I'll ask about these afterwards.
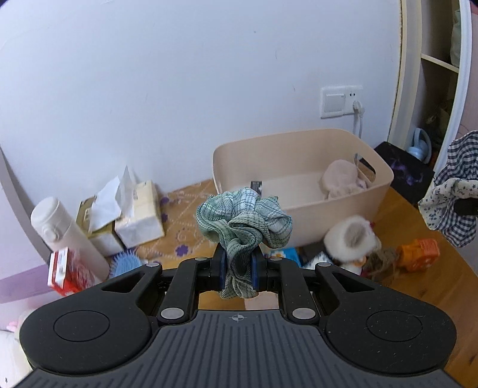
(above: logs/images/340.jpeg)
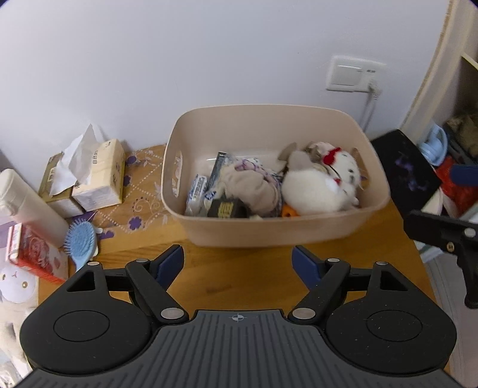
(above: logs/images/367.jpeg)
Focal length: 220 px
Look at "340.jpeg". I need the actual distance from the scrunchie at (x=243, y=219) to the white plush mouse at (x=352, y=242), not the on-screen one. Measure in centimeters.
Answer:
That's roughly 20.4 centimeters.
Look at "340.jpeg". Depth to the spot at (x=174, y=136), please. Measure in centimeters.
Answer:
It's roughly 44.6 centimeters from the lens.
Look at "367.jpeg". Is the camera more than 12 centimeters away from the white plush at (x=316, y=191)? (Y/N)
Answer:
Y
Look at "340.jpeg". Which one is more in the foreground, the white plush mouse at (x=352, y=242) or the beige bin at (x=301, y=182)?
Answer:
The white plush mouse is in front.
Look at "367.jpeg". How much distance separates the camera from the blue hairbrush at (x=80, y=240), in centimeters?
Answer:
30.6 centimeters, roughly.
